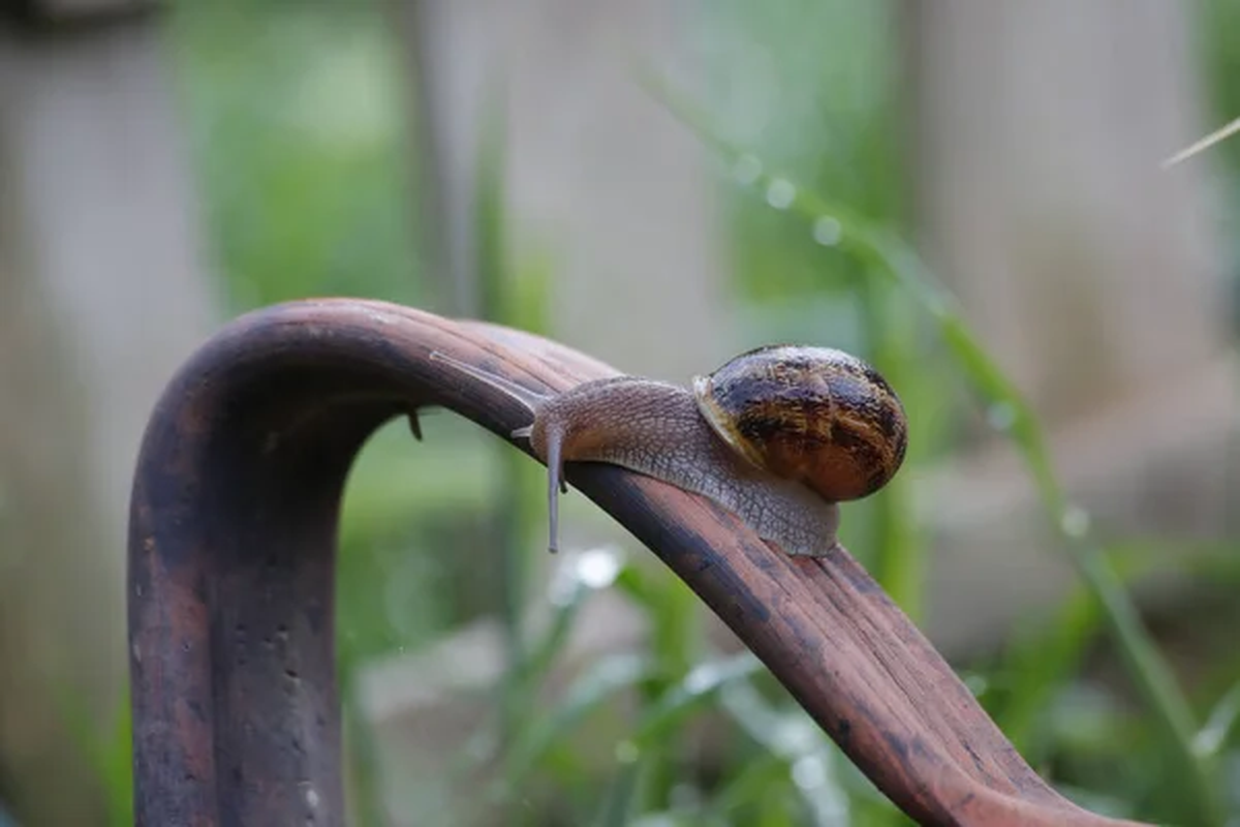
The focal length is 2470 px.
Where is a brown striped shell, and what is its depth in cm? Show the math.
Position in the image: (809, 418)
Edge pixels: (695, 377), (904, 453)
Apparent size = √((904 − 695)² + (453 − 377)²) = 222 px
True size ≈ 2.8 cm
Distance from the camera = focal length × true size / apparent size = 2470 × 2.8 / 222 = 31.2 cm
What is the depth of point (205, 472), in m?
0.274
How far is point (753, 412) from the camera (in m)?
0.308
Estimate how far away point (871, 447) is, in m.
0.313
